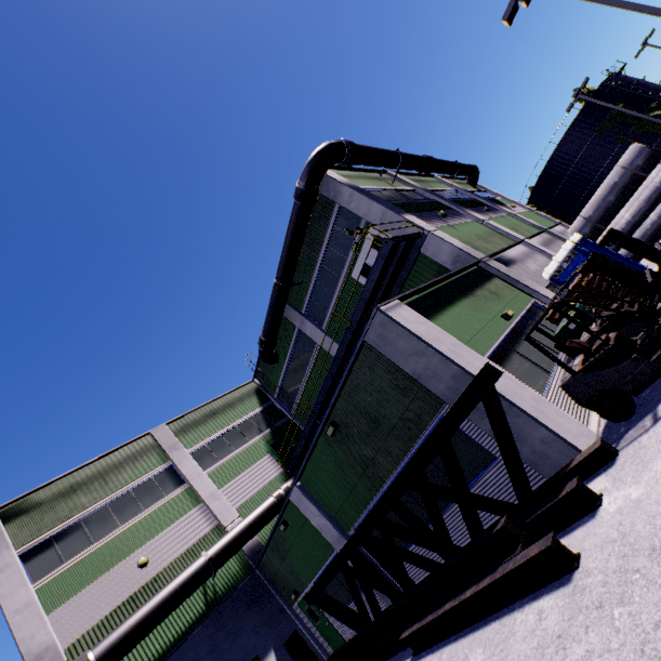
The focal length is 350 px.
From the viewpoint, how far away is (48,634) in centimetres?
1337

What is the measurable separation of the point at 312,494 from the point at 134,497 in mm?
11619

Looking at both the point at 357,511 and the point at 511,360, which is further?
the point at 357,511

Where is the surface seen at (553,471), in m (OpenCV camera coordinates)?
(4.35, 2.74, 6.65)

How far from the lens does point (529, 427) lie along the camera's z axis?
22.0 feet

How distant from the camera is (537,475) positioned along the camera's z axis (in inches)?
279

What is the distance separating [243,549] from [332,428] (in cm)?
1192

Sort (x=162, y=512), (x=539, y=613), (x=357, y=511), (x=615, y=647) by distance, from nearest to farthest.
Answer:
(x=615, y=647), (x=539, y=613), (x=357, y=511), (x=162, y=512)

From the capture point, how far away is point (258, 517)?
1783 cm

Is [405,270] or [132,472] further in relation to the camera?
[132,472]

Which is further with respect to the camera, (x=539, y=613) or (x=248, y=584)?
(x=248, y=584)

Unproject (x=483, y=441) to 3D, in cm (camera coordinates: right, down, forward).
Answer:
(341, 249, 764)

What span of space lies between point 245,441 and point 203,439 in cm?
257

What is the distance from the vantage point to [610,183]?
20.7 m

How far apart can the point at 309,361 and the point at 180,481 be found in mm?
10117

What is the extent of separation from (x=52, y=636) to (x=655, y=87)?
7040 centimetres

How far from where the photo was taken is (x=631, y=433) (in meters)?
5.74

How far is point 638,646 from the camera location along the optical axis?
300 cm

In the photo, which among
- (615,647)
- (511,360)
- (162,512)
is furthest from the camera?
(162,512)

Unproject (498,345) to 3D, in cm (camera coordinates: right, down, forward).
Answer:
(447, 40, 914)

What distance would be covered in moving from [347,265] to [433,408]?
11581 mm

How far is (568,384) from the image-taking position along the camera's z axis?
6.64m

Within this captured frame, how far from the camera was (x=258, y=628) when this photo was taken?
1550 centimetres
